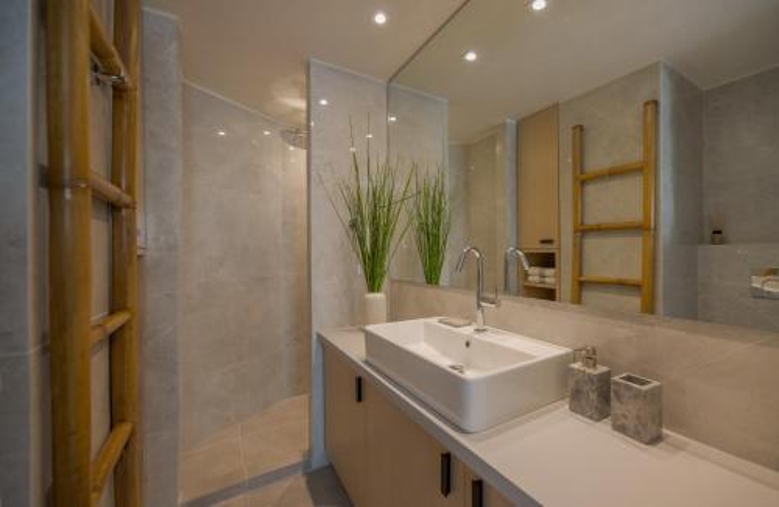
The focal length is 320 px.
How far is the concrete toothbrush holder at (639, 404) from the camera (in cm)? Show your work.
Edge pixels: (636, 374), (636, 440)
True size ≈ 15.4 cm
Size in pixels = 440 - 374 = 66 px
Depth = focal length * true size / size in pixels = 320 * 15.4 / 66 = 74.7 cm
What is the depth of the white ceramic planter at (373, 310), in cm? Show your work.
Edge pixels: (375, 292), (375, 324)
True size ≈ 16.9 cm
Size in pixels = 324 - 292 = 32 px
Depth = focal length * true size / size in pixels = 320 * 16.9 / 32 = 169.0 cm
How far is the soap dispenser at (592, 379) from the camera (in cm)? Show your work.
Edge pixels: (592, 346), (590, 419)
True size ≈ 19.4 cm
Size in pixels = sqrt((592 - 590)^2 + (419 - 346)^2) = 73 px
Depth = focal length * true size / size in pixels = 320 * 19.4 / 73 = 85.0 cm
